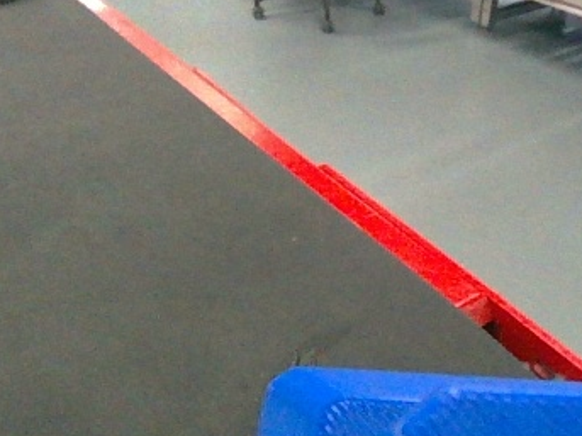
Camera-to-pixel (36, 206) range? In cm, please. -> 61.6 cm
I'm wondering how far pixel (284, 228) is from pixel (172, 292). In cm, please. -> 11.1 cm
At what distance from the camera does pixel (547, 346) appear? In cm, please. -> 46.1 cm
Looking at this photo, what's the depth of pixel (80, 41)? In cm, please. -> 92.4 cm
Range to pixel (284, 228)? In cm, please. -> 57.8 cm
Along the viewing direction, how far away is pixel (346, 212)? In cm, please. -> 59.9 cm
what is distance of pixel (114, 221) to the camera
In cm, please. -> 59.3 cm
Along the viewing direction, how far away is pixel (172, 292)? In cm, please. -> 51.4 cm
